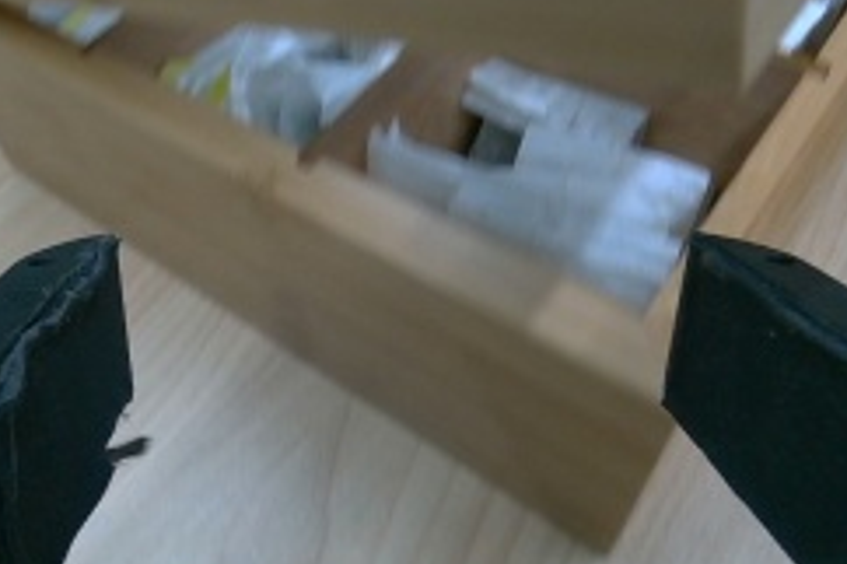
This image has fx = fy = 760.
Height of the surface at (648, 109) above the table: 5.4 centimeters
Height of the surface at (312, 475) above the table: 0.0 centimeters
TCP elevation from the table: 8.5 centimeters
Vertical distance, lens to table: 17.9 centimeters
